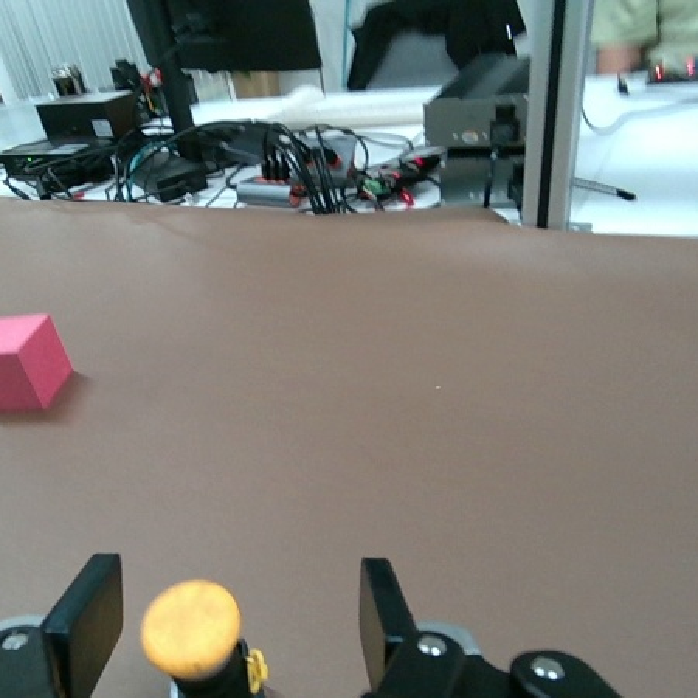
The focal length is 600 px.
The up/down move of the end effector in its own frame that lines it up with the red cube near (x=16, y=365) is 0.046 metres up.
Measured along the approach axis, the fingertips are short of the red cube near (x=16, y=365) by 0.315 metres.
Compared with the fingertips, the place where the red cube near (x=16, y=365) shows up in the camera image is higher.
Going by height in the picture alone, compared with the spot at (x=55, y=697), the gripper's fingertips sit higher.
